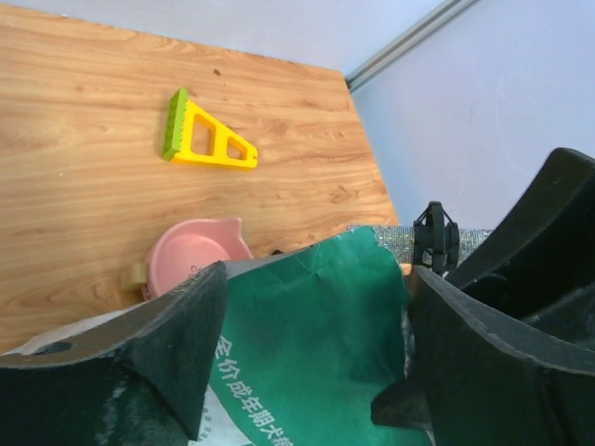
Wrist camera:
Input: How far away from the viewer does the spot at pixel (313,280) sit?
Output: about 14.0 cm
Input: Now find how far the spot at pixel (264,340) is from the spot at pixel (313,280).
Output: about 2.8 cm
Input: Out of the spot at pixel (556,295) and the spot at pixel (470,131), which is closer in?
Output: the spot at pixel (556,295)
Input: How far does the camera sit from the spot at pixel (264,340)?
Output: about 14.3 cm
